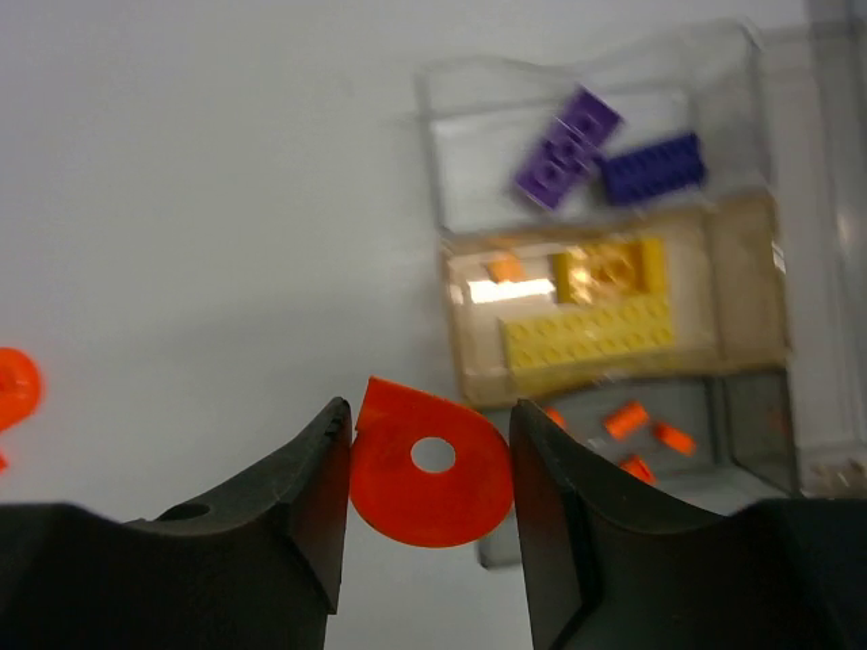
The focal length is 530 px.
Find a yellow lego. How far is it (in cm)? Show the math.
Location: (610, 270)
Edge pixels: (555, 277), (663, 262)
Size in pixels = sqrt((663 - 555)**2 + (277 - 262)**2) = 109 px
Real size ~ 5.9 cm
Distance from the camera = focal length * real size / size in pixels = 530 * 5.9 / 109 = 28.7 cm
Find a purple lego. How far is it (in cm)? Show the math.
Location: (561, 161)
Edge pixels: (534, 201), (603, 104)
Size in pixels = sqrt((603 - 534)**2 + (201 - 104)**2) = 119 px
Real size ~ 6.3 cm
Distance from the camera = focal length * real size / size in pixels = 530 * 6.3 / 119 = 28.1 cm
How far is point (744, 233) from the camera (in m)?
0.27
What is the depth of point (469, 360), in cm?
31.4
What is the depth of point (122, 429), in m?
0.32
